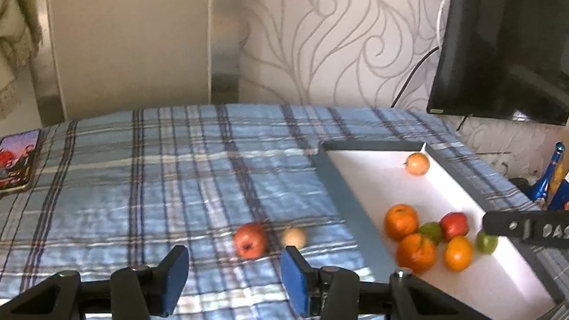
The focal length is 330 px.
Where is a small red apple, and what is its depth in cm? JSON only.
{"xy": [251, 240], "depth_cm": 27.7}
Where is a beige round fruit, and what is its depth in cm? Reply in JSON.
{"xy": [294, 236], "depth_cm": 29.0}
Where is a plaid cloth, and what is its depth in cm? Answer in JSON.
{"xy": [149, 187], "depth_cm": 36.7}
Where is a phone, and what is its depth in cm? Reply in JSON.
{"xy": [11, 166], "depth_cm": 38.0}
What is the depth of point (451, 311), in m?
0.07
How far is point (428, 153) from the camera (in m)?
0.40
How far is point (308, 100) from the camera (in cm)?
69.1
